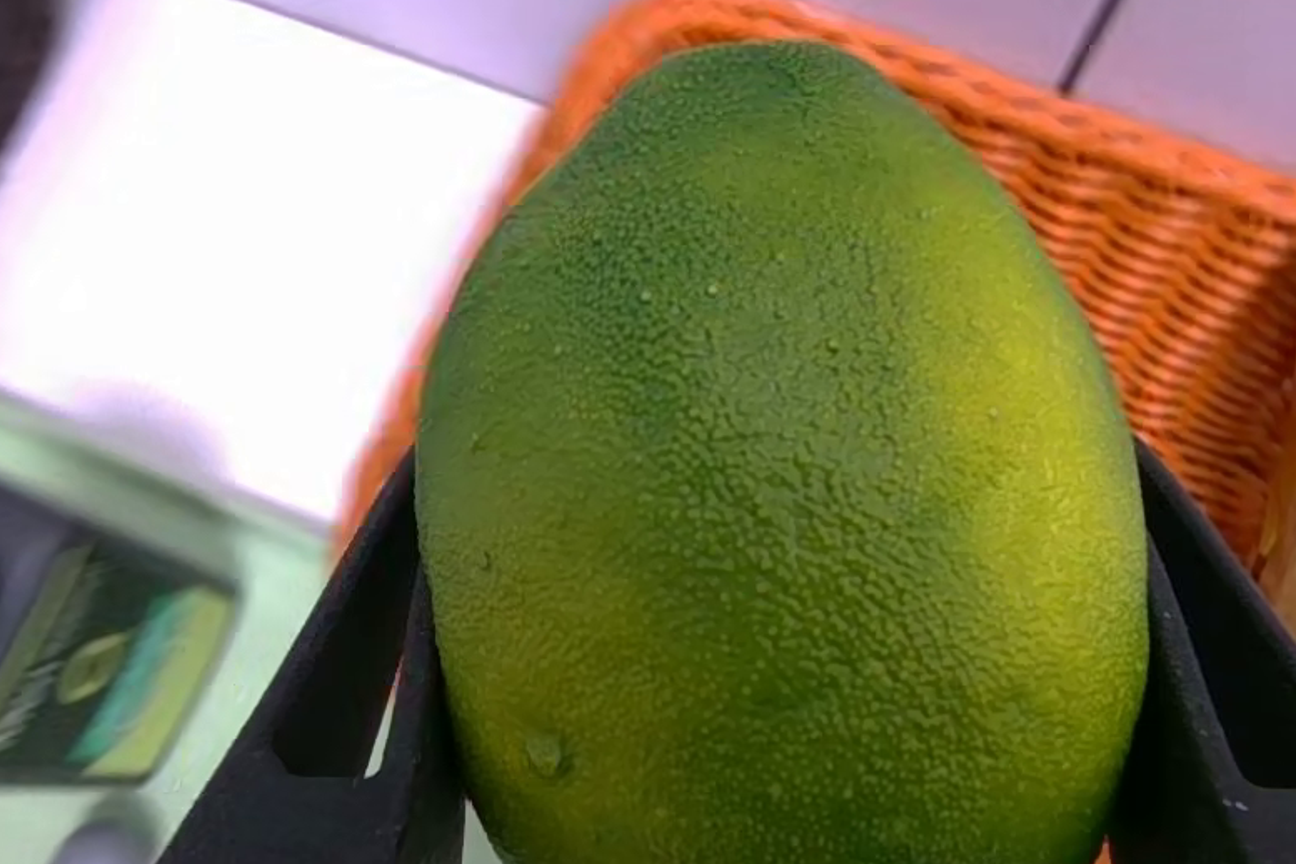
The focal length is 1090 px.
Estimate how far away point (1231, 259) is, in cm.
27.9
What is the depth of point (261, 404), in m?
0.346
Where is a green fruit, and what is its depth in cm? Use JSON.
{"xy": [784, 512], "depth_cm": 7.9}
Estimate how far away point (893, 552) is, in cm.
7.9
